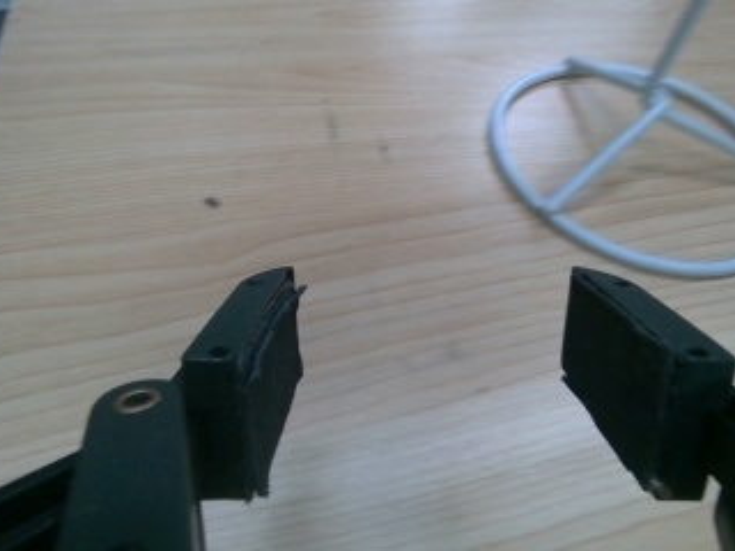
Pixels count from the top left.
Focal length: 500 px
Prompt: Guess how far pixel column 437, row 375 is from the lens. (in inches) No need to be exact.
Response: Pixel column 437, row 375 lies at roughly 6 inches from the camera.

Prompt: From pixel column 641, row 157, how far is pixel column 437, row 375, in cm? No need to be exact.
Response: The distance of pixel column 641, row 157 from pixel column 437, row 375 is about 15 centimeters.

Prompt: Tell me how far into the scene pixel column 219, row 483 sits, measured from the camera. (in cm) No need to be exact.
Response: The distance between the lens and pixel column 219, row 483 is 7 centimeters.

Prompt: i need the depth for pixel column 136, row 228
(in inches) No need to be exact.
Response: Pixel column 136, row 228 lies at roughly 7 inches from the camera.

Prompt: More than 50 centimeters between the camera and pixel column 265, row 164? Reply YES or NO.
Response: NO

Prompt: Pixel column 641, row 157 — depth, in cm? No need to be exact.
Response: Pixel column 641, row 157 sits 23 centimeters from the camera.

